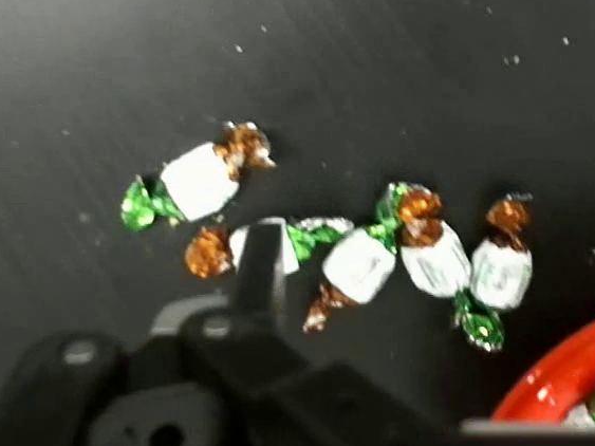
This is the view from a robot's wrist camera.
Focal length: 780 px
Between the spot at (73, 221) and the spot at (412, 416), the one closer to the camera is the spot at (412, 416).
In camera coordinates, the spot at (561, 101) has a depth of 10.4 inches.
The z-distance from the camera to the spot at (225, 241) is 11.1 inches.
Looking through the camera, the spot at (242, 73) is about 10.3 inches away.
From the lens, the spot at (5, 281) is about 11.4 inches away.
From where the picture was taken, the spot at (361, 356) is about 11.8 inches away.
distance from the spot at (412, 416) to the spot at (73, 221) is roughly 8.4 inches
